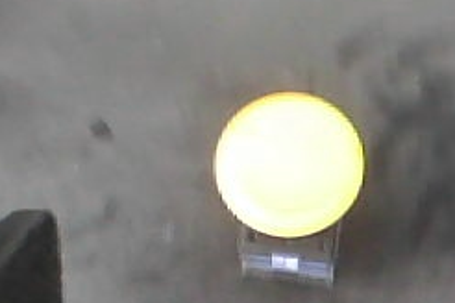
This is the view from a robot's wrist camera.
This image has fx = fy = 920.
(1) Check whether the yellow button at column 289, row 159 measures more than 7 cm from side to side. Answer yes or no.
Solution: no
